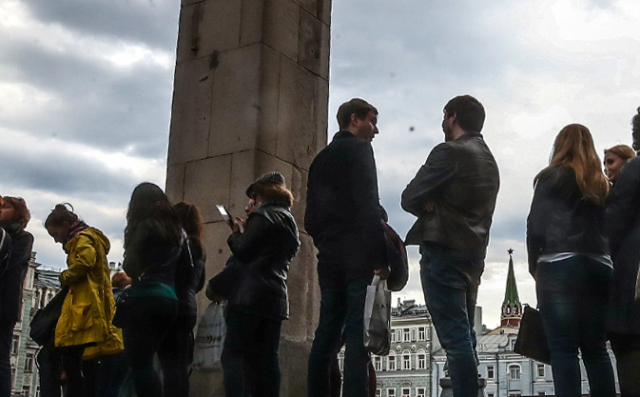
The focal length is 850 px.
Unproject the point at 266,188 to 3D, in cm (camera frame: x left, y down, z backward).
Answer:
(32, -6, -518)

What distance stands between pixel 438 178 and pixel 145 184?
1859mm

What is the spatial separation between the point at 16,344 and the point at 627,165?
2735 inches

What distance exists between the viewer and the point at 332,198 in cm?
472

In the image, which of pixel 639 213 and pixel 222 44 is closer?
pixel 639 213

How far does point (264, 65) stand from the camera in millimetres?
7010

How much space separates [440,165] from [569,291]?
0.97 m

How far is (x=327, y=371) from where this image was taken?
14.9ft

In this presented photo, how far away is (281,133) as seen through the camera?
22.9ft

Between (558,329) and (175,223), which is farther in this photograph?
(175,223)

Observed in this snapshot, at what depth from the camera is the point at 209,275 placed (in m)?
6.81

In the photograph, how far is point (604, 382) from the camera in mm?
4384

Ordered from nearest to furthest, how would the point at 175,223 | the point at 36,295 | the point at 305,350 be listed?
the point at 175,223 → the point at 305,350 → the point at 36,295

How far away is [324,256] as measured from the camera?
4639 millimetres

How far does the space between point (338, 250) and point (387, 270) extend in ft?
0.96

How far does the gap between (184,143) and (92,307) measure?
209 centimetres

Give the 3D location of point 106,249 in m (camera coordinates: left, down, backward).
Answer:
(1.42, 0.34, -5.86)

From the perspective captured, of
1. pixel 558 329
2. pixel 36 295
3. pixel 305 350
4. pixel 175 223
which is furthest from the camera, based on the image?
pixel 36 295

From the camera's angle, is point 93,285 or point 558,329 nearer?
point 558,329

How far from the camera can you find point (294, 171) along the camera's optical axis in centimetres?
704

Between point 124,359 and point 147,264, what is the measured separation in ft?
7.43

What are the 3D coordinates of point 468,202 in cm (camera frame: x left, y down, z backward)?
(-82, 2, -468)

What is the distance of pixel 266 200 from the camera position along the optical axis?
516cm
